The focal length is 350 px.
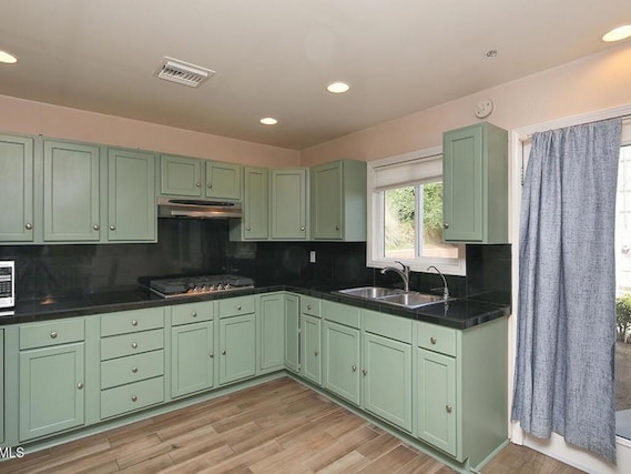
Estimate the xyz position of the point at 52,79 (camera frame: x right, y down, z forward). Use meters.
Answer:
(-1.79, -1.08, 2.50)

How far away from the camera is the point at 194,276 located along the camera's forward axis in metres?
3.61

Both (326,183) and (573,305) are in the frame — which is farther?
(326,183)

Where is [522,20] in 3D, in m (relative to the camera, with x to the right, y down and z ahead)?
(1.05, -1.10, 1.74)

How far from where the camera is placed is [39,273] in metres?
2.90

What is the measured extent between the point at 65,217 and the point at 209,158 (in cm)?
146

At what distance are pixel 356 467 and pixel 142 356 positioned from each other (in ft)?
5.87

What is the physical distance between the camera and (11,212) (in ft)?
8.37

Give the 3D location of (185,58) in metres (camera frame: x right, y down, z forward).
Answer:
(-0.79, -1.09, 2.19)

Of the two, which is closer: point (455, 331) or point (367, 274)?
point (455, 331)

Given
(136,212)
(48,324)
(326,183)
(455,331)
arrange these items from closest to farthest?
1. (455,331)
2. (48,324)
3. (136,212)
4. (326,183)

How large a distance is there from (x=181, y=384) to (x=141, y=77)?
237 centimetres

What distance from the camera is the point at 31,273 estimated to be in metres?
2.87

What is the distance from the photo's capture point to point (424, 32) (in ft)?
6.14

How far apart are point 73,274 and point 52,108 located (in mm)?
1372

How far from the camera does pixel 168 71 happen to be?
7.68 feet

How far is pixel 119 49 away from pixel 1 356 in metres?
2.04

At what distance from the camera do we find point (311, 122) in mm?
3398

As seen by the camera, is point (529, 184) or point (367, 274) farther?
point (367, 274)

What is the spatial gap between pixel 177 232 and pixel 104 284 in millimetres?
769

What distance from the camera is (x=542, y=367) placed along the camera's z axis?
218cm

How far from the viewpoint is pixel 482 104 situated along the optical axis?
254 centimetres

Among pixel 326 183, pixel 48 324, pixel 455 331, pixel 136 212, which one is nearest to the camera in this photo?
pixel 455 331
